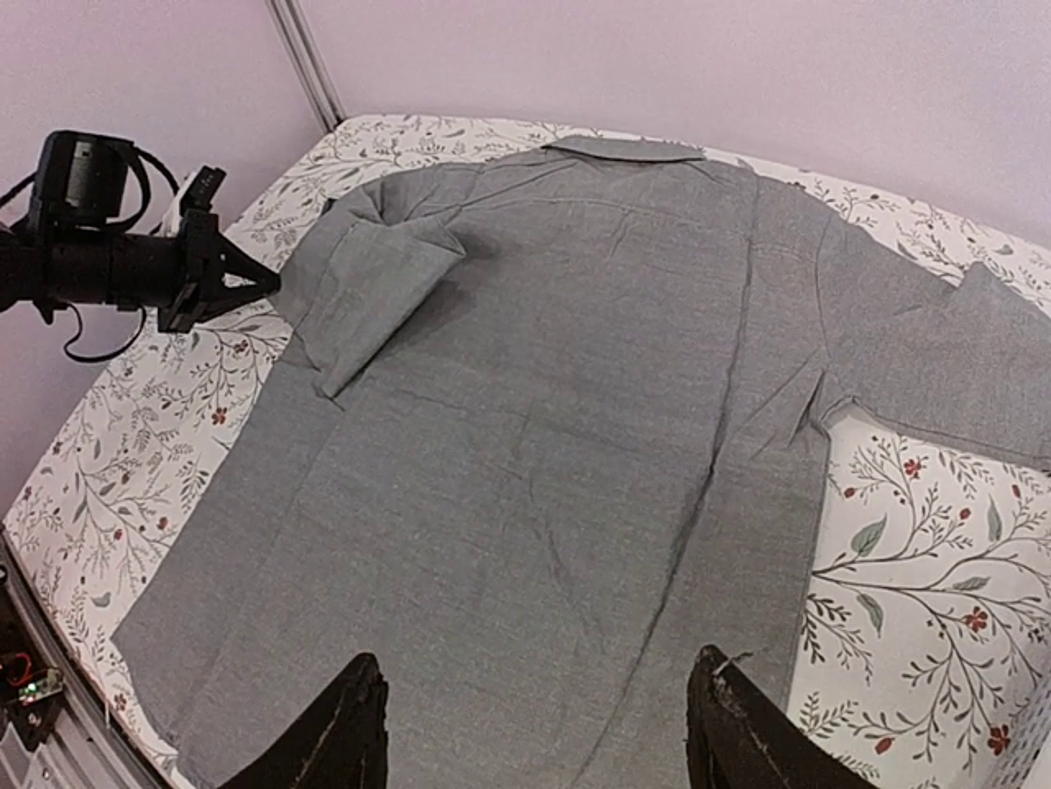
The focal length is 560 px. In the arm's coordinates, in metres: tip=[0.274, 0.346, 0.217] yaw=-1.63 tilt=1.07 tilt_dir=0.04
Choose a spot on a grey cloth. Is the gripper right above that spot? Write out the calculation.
Grey cloth: pixel (523, 472)
Going straight down, the gripper lands at: (608, 716)
Gap right in the image ≈ -0.043 m
Gap up in the image ≈ 0.151 m
Image right, in the arm's axes = (cos(yaw), sin(yaw)) = (cos(-1.63), sin(-1.63)) = (-0.059, -0.998)
Image up, in the arm's axes = (-sin(yaw), cos(yaw)) = (0.998, -0.059)
Move = gap right * image right + gap up * image up = -0.043 * (-0.059, -0.998) + 0.151 * (0.998, -0.059) = (0.153, 0.034) m
New position = tip + move = (0.274, 0.346) + (0.153, 0.034) = (0.427, 0.380) m
Distance to move = sqrt(0.153^2 + 0.034^2) = 0.157 m
Lined up (within 0.02 m)? 0.157 >= 0.02, so no
